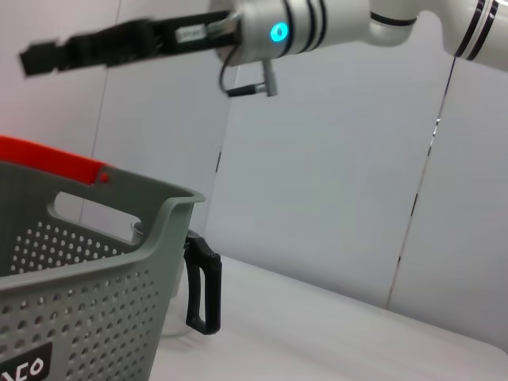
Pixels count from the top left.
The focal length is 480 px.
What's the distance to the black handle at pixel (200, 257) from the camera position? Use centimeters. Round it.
About 54 centimeters
